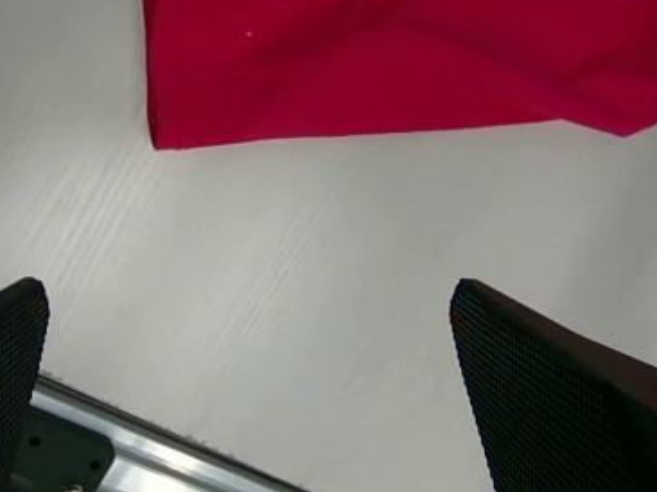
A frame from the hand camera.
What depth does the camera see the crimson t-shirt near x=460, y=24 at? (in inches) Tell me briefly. It's roughly 17.3 in from the lens.
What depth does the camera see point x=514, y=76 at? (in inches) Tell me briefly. It's roughly 18.2 in from the lens.
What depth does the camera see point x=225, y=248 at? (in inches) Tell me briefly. It's roughly 16.9 in from the lens.
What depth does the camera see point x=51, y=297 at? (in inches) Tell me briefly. It's roughly 15.6 in from the lens.
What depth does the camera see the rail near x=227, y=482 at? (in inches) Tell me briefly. It's roughly 18.6 in from the lens.
